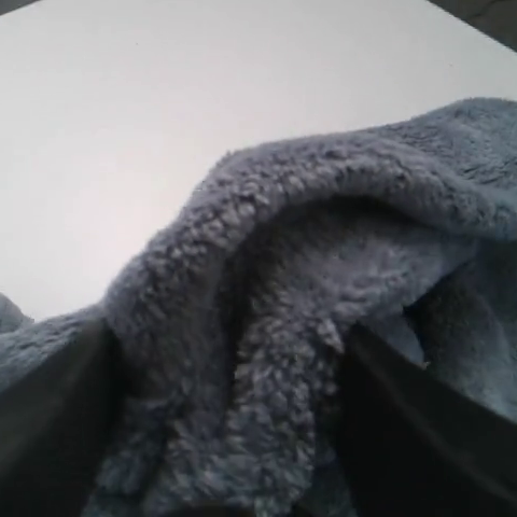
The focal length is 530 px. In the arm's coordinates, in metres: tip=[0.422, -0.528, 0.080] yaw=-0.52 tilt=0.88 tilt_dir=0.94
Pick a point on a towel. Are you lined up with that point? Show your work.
Towel: pixel (306, 249)
Going straight down, the gripper lands at: (225, 375)
Offset right in the picture ≈ 0.014 m
Offset up in the picture ≈ 0.020 m
Picture right, in the arm's axes = (cos(yaw), sin(yaw)) = (cos(-0.52), sin(-0.52)) = (0.868, -0.497)
Picture up, in the arm's axes = (-sin(yaw), cos(yaw)) = (0.497, 0.868)
Move = offset right · picture right + offset up · picture up = 0.014 · (0.868, -0.497) + 0.020 · (0.497, 0.868) = (0.022, 0.010) m
Goal = tip + move = (0.422, -0.528) + (0.022, 0.010) = (0.444, -0.518) m
Distance to move = √(0.022² + 0.010²) = 0.024 m
Lined up (within 0.02 m)? 0.024 ≥ 0.02, so no
